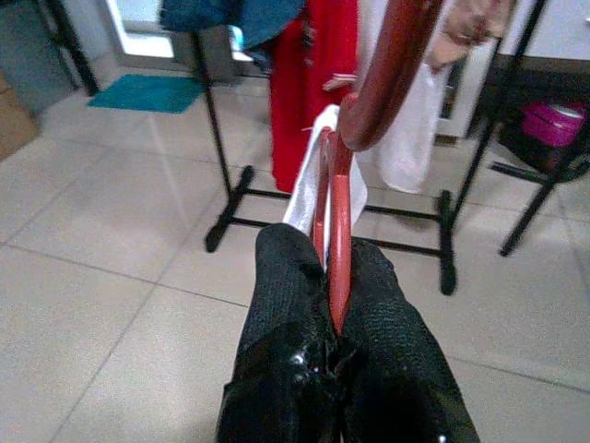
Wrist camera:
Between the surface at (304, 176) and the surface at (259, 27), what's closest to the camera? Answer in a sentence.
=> Between the surface at (304, 176) and the surface at (259, 27), the lens is nearest to the surface at (304, 176).
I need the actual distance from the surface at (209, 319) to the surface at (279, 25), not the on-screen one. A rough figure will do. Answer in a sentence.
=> Measured in 3D, the distance from the surface at (209, 319) to the surface at (279, 25) is 665 millimetres.
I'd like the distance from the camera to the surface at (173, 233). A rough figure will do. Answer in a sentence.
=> The surface at (173, 233) lies at roughly 1116 millimetres from the camera.
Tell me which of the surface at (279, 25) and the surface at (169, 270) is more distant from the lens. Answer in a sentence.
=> Given the surface at (279, 25) and the surface at (169, 270), the farther one from the lens is the surface at (169, 270).
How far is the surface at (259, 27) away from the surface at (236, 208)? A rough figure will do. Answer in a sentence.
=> A straight line from the surface at (259, 27) to the surface at (236, 208) would be 608 millimetres long.
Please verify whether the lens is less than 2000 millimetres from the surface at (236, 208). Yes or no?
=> yes
